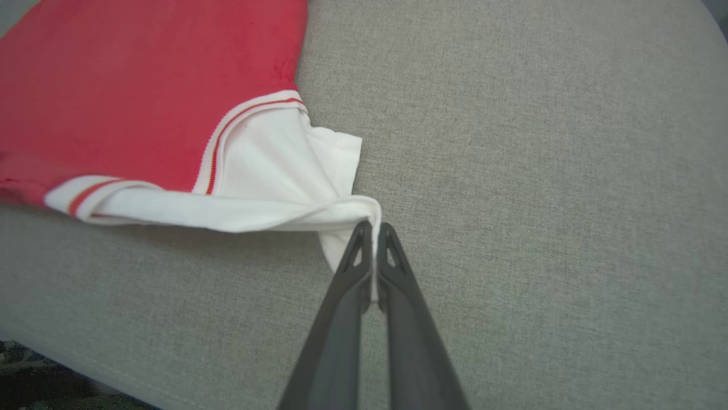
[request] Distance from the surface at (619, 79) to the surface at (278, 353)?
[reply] I'd say 30.1 cm.
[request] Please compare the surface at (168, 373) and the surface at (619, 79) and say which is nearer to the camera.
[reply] Going with the surface at (168, 373).
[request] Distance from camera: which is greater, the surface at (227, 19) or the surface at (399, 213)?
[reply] The more distant is the surface at (227, 19).
